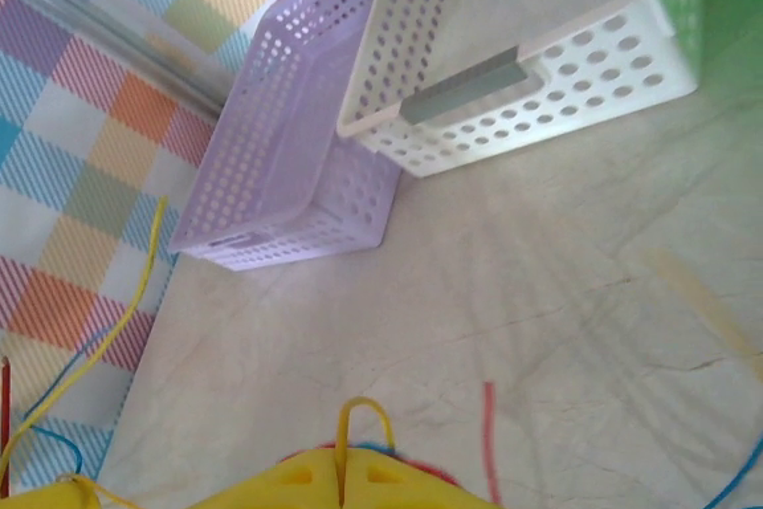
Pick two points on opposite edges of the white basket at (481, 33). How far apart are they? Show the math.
Physical size ≈ 21.6 cm
Edges: (354, 68), (697, 68)
Size in the image = 697 − 354 = 343 px
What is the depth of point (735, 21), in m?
0.268
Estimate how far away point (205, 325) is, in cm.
59.9
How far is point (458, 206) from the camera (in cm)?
36.7
